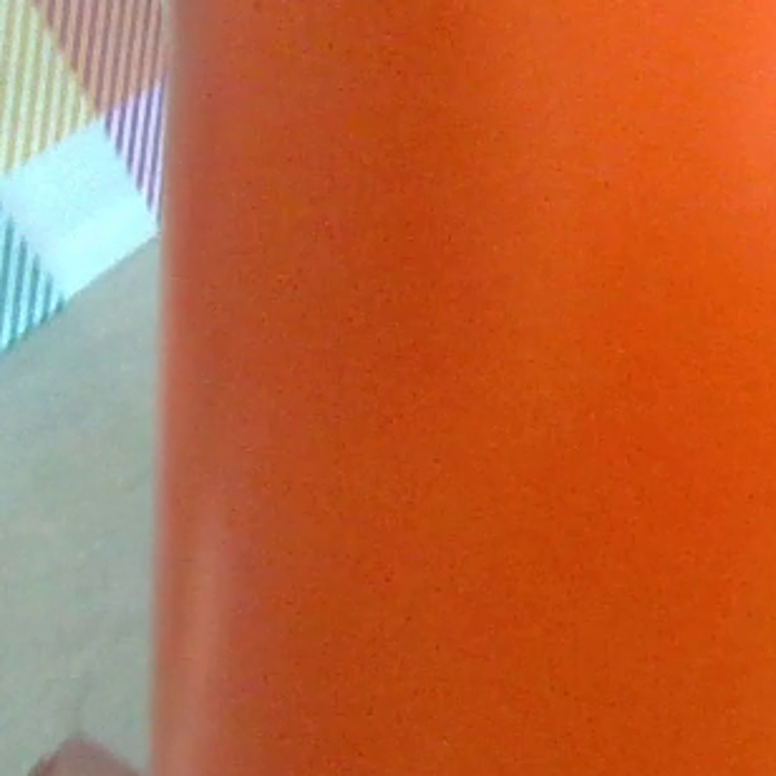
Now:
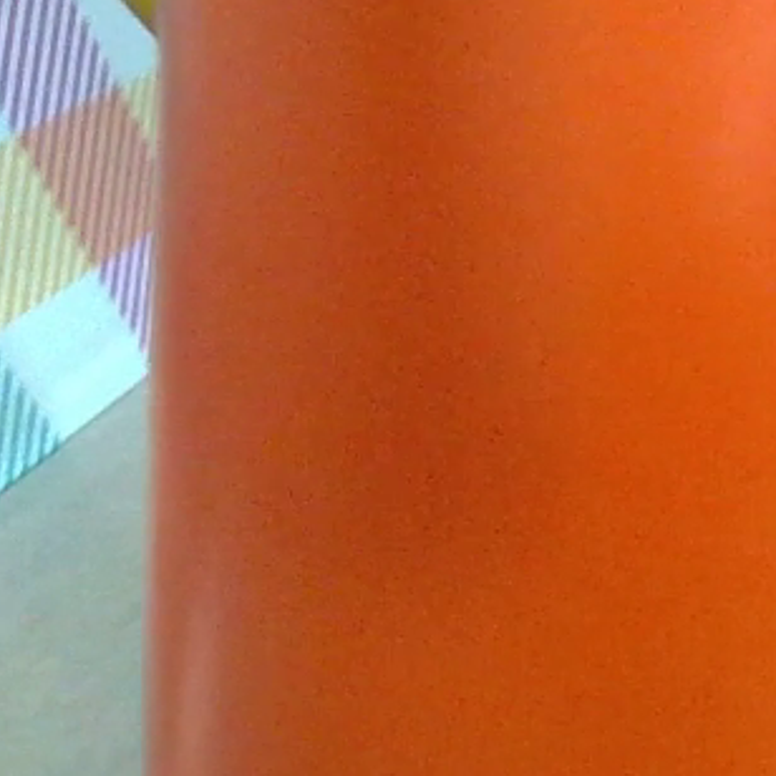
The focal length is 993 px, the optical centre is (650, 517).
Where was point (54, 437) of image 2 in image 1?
[58, 295]
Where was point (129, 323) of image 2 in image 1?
[136, 181]
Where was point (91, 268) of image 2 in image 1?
[96, 117]
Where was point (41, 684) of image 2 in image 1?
[50, 544]
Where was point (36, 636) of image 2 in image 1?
[44, 496]
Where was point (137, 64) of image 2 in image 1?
out of view
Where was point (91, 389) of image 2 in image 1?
[97, 247]
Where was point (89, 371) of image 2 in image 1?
[95, 228]
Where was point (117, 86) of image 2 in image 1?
out of view
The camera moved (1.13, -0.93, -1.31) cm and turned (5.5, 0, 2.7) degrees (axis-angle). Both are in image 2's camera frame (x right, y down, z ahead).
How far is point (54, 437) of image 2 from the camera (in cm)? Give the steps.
Match in image 1: (58, 295)
Lens distortion: too large to triangulate
Depth by eye ≈ 62.6 cm
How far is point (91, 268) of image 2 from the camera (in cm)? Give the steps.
Match in image 1: (96, 117)
Lens distortion: too large to triangulate
Depth by eye ≈ 64.5 cm
